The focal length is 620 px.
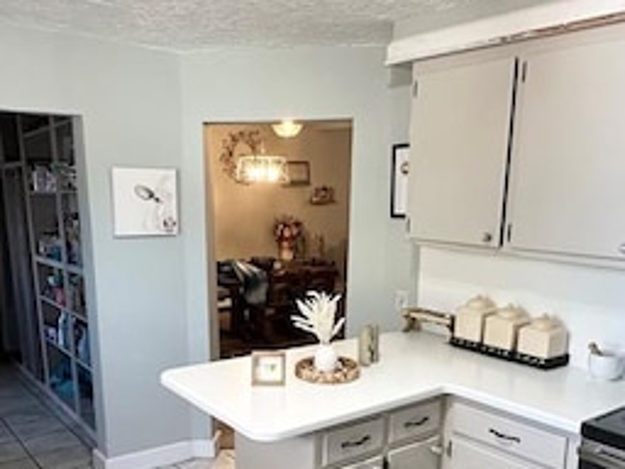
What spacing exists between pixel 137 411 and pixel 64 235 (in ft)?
4.08

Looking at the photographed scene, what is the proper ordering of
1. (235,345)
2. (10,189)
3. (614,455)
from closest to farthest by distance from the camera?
(614,455) < (10,189) < (235,345)

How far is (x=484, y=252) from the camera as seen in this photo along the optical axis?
2910 mm

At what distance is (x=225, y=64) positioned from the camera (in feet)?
11.6

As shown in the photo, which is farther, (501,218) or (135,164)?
(135,164)

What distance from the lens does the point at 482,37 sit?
263 centimetres

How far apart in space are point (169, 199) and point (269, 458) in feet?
5.80

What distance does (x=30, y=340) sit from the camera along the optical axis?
5033 mm

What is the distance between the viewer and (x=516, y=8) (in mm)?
2550

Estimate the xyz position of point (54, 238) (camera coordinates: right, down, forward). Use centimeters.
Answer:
(-173, 6, 421)

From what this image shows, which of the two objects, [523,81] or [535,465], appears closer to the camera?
[535,465]

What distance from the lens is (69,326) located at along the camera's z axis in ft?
13.3

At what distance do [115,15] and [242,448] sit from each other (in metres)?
1.92

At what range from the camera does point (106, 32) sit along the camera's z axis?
314cm

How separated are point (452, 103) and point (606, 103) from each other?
0.65 meters

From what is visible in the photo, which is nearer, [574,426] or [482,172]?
[574,426]

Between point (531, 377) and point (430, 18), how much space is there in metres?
1.59

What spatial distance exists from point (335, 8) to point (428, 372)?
1.59 meters

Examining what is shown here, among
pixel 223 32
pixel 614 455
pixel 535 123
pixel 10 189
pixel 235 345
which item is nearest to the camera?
pixel 614 455

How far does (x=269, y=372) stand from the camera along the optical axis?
218 cm

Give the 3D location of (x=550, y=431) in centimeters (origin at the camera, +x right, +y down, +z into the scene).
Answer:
(79, 66, 197)

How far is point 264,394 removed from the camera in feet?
6.77

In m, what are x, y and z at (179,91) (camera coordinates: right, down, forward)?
(-0.72, -0.73, 3.52)
